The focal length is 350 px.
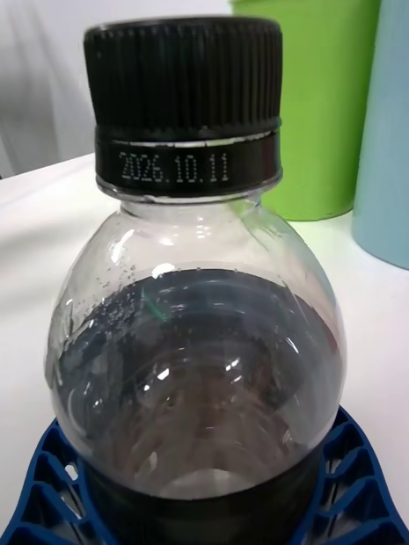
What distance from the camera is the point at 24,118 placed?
1.432 m

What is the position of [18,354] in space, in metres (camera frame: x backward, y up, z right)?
(-0.274, -0.066, -0.149)

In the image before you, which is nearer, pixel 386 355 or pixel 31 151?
pixel 386 355

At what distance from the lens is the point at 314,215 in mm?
405

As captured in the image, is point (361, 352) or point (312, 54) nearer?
point (361, 352)

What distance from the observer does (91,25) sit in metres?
0.805

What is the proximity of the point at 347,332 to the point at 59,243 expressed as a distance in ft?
1.127

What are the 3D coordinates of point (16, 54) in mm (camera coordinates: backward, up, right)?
(-1206, 774, -666)

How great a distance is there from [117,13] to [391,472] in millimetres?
885

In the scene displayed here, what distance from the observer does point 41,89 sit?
3.877 ft

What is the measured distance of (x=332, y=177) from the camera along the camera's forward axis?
380mm

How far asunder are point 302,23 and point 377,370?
29.1cm

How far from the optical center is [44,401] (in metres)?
0.233

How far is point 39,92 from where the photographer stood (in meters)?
1.212

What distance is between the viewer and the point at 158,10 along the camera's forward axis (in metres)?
0.621

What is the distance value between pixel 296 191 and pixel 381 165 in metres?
0.107

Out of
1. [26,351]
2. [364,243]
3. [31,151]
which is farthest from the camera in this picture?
[31,151]

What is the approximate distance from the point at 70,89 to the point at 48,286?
3.011 ft

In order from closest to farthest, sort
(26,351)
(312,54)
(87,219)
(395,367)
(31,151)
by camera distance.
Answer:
1. (395,367)
2. (26,351)
3. (312,54)
4. (87,219)
5. (31,151)

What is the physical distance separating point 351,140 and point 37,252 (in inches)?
14.89

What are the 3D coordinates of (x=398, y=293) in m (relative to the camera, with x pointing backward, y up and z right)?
(-0.289, -0.017, 0.162)

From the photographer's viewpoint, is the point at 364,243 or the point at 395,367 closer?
the point at 395,367

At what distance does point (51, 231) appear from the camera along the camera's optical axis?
1.510 feet
